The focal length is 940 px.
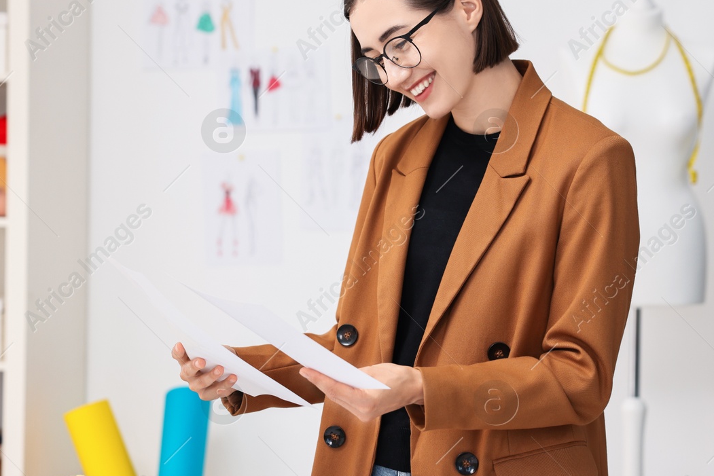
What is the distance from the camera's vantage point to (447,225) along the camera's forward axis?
1.41 m

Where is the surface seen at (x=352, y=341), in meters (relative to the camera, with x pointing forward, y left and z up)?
(1.47, 0.01, -0.16)

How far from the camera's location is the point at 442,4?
1370 mm

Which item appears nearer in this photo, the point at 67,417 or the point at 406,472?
the point at 406,472

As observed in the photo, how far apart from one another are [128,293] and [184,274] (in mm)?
198

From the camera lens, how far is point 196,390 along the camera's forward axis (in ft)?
4.49

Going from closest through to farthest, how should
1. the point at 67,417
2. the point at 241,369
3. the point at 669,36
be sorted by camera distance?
the point at 241,369
the point at 669,36
the point at 67,417

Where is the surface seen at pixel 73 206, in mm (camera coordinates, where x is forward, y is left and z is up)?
(3049, 921, 103)

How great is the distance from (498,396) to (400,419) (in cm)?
24

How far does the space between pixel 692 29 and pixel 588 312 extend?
1696mm

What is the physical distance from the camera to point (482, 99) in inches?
56.9

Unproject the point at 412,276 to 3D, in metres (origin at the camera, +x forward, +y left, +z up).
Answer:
(1.41, -0.08, -0.06)

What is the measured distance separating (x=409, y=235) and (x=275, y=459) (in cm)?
179

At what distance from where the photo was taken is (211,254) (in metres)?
3.07

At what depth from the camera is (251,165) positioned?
9.89 ft

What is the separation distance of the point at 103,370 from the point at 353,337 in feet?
6.25

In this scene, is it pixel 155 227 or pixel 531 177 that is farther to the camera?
pixel 155 227

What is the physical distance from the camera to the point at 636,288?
90.3 inches

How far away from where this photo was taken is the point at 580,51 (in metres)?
2.69

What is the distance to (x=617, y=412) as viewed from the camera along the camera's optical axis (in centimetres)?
274

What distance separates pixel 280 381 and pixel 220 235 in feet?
5.30

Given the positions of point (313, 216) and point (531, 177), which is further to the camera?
point (313, 216)

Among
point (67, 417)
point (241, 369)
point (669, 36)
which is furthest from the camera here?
point (67, 417)
